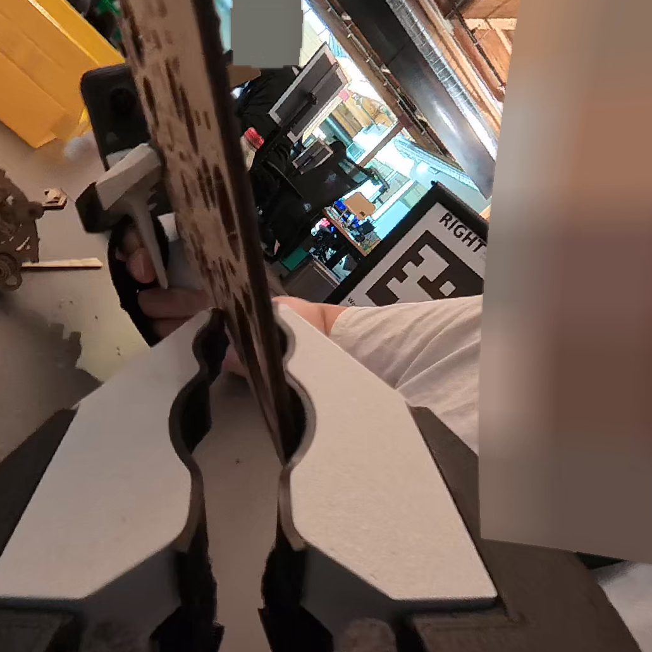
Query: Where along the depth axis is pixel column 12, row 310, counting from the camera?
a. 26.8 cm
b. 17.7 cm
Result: a
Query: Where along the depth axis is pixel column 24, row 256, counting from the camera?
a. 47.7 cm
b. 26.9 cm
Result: b
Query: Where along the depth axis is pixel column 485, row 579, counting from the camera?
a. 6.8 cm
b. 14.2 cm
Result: a
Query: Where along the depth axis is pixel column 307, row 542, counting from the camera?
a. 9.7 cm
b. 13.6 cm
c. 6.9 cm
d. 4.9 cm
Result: c
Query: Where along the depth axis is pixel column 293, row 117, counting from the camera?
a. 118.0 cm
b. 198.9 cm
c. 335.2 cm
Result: b
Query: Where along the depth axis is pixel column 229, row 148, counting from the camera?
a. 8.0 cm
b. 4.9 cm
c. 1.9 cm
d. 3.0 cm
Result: a
